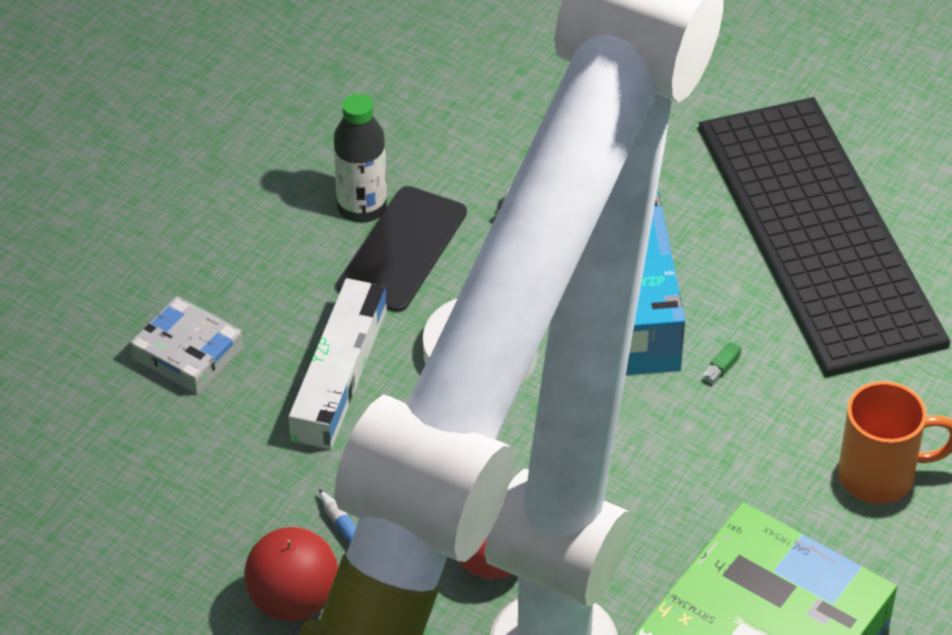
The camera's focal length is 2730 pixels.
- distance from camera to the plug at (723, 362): 8.6 feet
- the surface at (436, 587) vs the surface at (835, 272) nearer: The surface at (436, 587)
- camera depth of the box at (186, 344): 8.6 feet
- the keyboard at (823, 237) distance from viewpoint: 9.0 feet
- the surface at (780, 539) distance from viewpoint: 8.0 feet
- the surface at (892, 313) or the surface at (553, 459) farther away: The surface at (892, 313)
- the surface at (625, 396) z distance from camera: 8.6 feet
